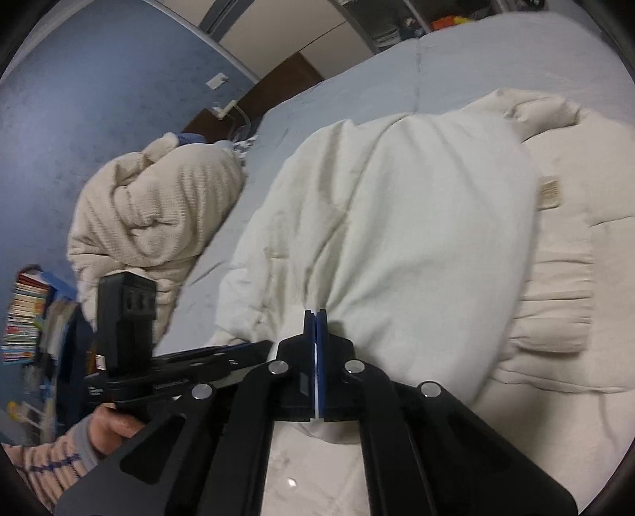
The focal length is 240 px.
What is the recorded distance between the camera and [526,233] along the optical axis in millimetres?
84

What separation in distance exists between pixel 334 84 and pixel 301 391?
1000 millimetres

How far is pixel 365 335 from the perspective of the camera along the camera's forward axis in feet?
0.41

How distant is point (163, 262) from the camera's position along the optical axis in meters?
0.66

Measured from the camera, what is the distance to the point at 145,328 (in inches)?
6.07

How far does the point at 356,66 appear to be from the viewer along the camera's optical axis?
2.526 ft

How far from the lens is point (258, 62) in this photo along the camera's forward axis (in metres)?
1.35

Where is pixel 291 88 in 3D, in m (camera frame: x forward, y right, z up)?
(1.016, -0.124, 0.864)

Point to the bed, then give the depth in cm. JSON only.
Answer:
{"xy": [357, 79], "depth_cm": 64.7}

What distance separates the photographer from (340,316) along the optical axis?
0.14 metres

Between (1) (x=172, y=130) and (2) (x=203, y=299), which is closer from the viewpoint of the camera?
(2) (x=203, y=299)

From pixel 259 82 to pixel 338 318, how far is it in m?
1.35

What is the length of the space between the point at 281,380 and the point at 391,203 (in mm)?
110

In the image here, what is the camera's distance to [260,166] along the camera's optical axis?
2.644 ft

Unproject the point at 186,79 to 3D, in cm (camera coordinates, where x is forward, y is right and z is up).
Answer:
(118.2, -90.5, 126.3)

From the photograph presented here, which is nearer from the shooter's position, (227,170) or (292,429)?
(292,429)

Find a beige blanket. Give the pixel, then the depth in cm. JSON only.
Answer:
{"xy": [151, 206], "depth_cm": 61.6}

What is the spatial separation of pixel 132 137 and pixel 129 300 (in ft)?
5.00

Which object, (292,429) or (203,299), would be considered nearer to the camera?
(292,429)
